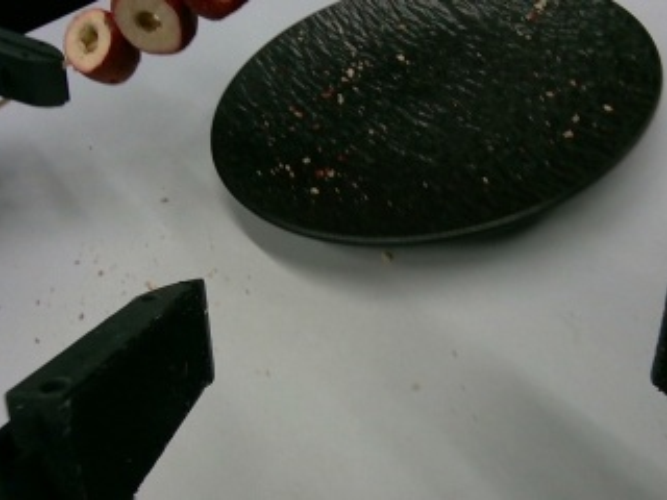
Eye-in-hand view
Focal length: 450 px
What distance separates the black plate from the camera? 22 centimetres
